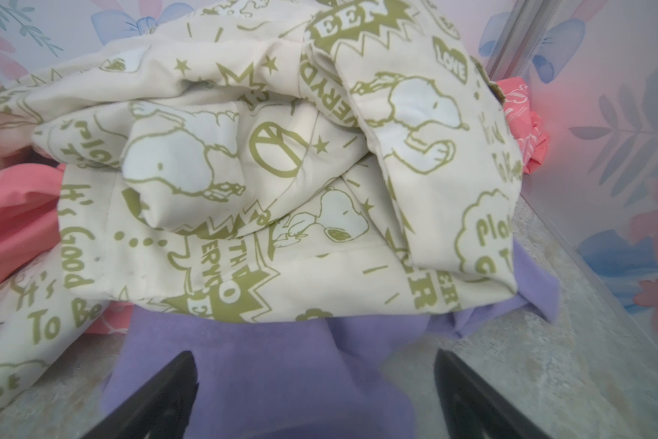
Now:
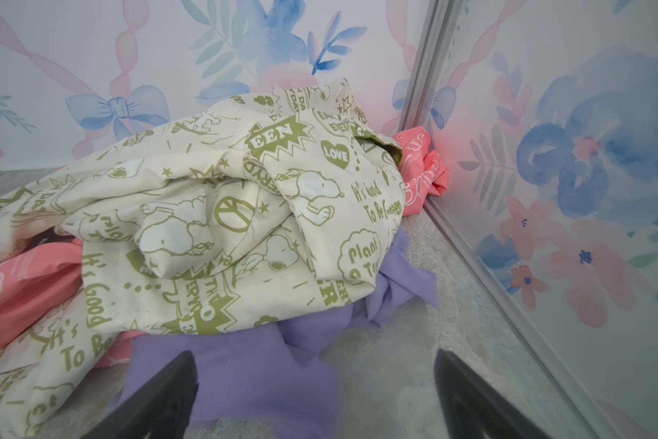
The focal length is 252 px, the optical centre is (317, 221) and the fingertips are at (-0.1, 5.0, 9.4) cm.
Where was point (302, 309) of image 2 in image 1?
[375, 308]
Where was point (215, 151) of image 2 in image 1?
[258, 41]
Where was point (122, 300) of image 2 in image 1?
[111, 256]
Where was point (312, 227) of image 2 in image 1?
[410, 176]
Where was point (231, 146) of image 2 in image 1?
[283, 34]
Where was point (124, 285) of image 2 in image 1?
[115, 234]
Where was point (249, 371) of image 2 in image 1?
[284, 384]
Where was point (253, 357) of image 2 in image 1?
[290, 365]
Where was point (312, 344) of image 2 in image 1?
[371, 353]
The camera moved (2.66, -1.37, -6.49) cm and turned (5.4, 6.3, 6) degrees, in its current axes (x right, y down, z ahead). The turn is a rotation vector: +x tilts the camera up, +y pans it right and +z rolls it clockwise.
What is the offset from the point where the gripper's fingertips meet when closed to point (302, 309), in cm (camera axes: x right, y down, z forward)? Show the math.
Same point in image 1: (375, 308)
Lens distortion: small
Without the rotation = (375, 308) rotated by (-5.4, -6.3, -6) degrees = (358, 328)
Disparity in x = 358 - 302 = 56 px
Pixels from centre = 358 - 317 = 41 px
Depth = (focal length * move right - pixels from centre * move ahead) / disparity = (252 * 2.66 - 41 * (-6.49)) / 56 = (670.32 - (-266.09)) / 56 = 936.41 / 56 = 16.7 cm
Right of the camera: about -1.0 cm
Down from the camera: about 5.5 cm
Offset = (right, down, depth) - fingertips = (-1.0, 5.5, 16.7) - (-0.1, 5.0, 9.4) = (-0.9, 0.5, 7.3) cm
Between the fingers? no
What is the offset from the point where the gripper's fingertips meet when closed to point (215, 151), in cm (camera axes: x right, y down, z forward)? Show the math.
Same point in image 1: (258, 41)
Lens distortion: small
Without the rotation = (258, 41) rotated by (-5.4, -6.3, -6) degrees = (215, 77)
Disparity in y = 77 - 151 = -74 px
Pixels from centre = 77 - 221 = -144 px
Depth = (focal length * move down - pixels from centre * move ahead) / disparity = (252 * (-1.37) - (-144) * (-6.49)) / (-74) = (-345.24 - 934.56) / (-74) = -1279.8 / (-74) = 17.3 cm
Right of the camera: about -6.9 cm
Down from the camera: about -4.5 cm
Offset = (right, down, depth) - fingertips = (-6.9, -4.5, 17.3) - (-0.1, 5.0, 9.4) = (-6.8, -9.5, 7.9) cm
Between the fingers? no
